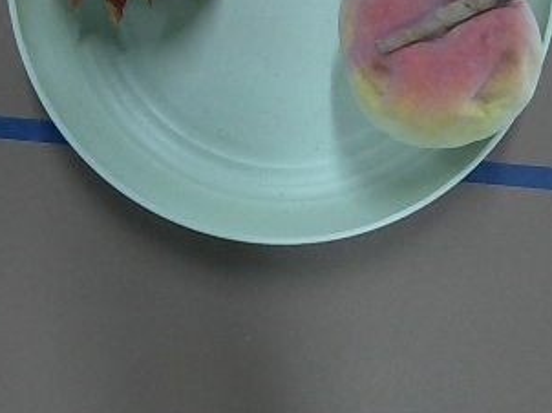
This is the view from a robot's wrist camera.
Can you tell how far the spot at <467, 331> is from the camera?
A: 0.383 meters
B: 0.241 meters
A
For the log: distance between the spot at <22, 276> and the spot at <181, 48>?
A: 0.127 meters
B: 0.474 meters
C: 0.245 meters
A
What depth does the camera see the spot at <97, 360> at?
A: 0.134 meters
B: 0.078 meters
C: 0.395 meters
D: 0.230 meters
C
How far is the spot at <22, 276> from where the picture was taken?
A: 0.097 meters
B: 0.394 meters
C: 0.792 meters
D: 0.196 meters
B
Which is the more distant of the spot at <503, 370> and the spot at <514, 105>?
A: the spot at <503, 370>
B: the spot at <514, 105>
A
